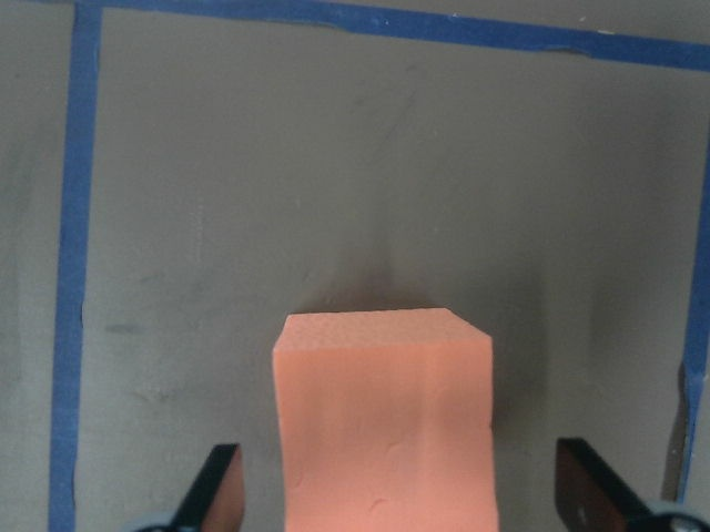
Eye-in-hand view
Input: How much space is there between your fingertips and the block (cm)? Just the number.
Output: 3.3
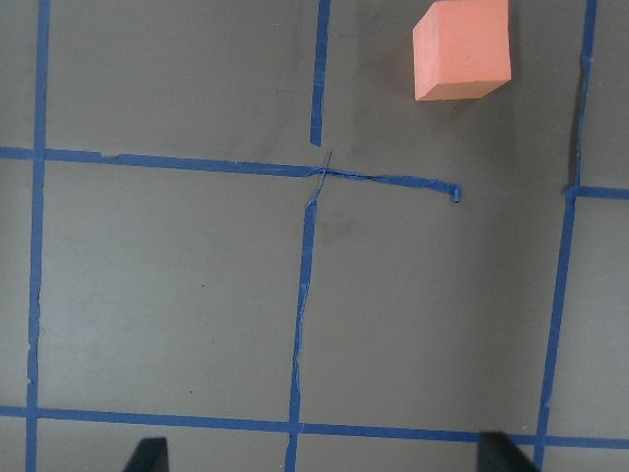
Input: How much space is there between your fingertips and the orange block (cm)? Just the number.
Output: 34.6
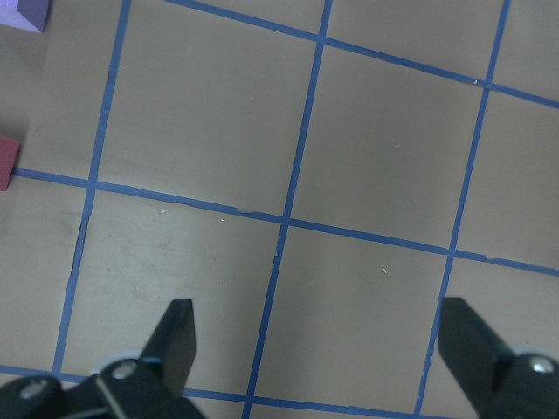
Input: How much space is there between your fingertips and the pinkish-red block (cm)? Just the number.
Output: 44.5
